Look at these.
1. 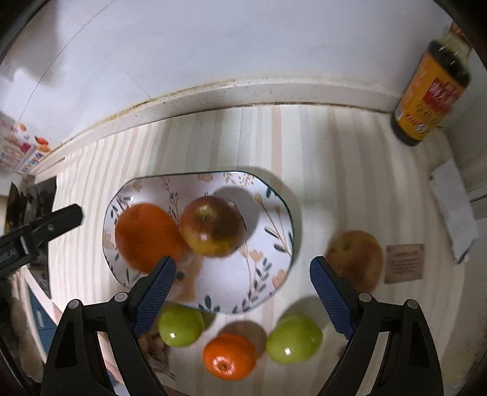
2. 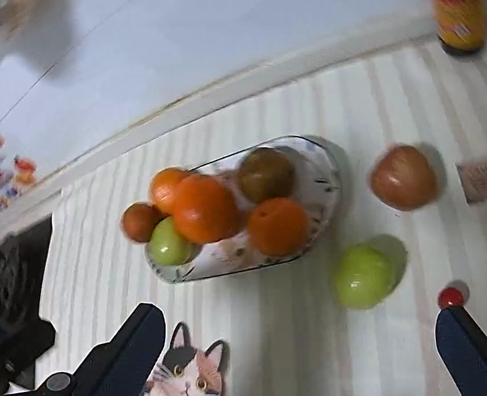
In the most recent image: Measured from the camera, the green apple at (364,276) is 28 cm away.
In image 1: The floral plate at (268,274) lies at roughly 19 cm from the camera.
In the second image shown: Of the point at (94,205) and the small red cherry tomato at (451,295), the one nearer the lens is the small red cherry tomato at (451,295).
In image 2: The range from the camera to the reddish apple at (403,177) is 29 cm.
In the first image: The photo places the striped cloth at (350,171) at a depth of 20 cm.
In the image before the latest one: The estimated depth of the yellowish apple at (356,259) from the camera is 13 cm.
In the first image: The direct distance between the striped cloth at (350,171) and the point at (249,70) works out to 18 cm.
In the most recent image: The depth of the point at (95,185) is 69 cm.
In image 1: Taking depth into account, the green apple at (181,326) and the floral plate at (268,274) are 11 cm apart.
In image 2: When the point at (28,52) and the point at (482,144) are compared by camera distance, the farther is the point at (28,52).
